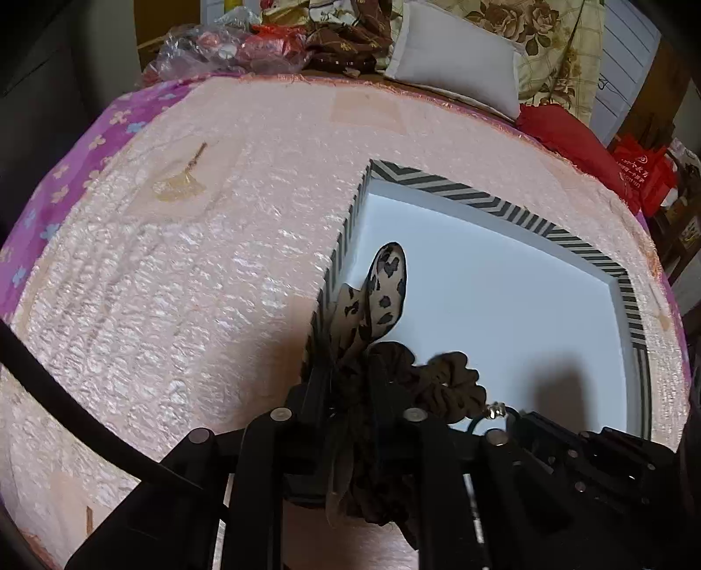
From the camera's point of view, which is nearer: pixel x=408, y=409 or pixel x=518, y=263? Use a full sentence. Between pixel x=408, y=409 and pixel x=518, y=263, the one that comes first in depth is pixel x=408, y=409.
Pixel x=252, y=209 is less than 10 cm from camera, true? No.
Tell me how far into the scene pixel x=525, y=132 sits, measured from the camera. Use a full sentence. From the lens, pixel x=525, y=132 is about 47.9 cm away.
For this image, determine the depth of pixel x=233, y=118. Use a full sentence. The distance from the camera to pixel x=233, y=118 is 27.6 cm.
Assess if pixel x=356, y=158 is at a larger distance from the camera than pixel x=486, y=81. No.
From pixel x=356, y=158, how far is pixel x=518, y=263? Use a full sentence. Measured point to point, pixel x=356, y=158 and pixel x=518, y=263 are 18.8 cm apart.
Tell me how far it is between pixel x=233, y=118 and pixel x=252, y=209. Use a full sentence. A string stretched from pixel x=233, y=118 to pixel x=252, y=209 would measure 19.4 cm.
